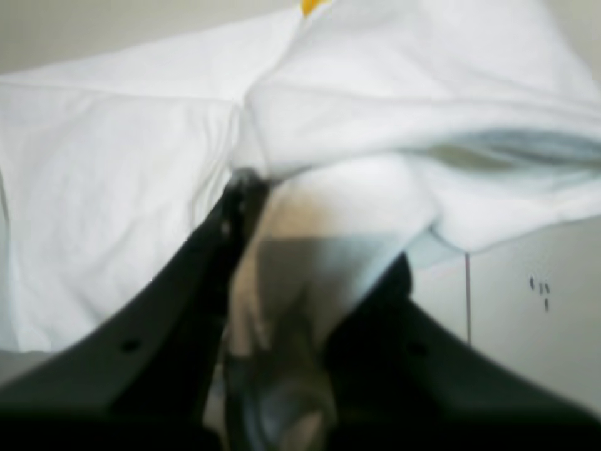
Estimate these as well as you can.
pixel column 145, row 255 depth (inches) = 8.2
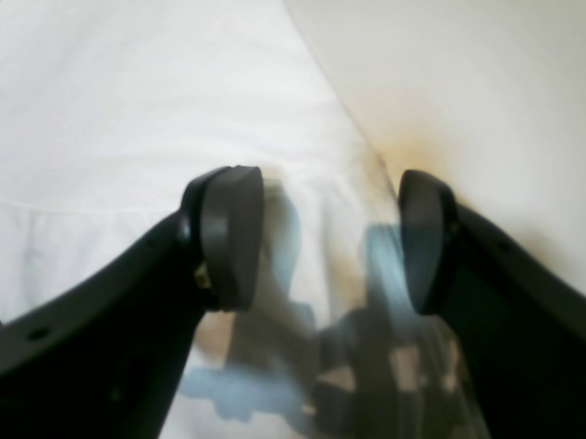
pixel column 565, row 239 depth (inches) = 3.9
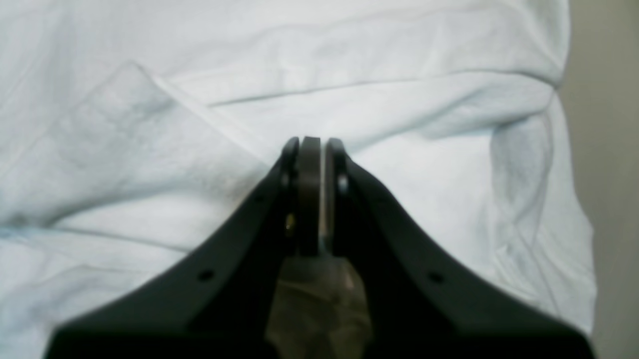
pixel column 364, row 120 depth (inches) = 5.4
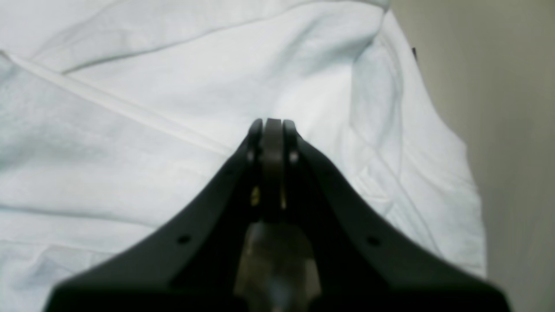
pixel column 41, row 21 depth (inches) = 5.2
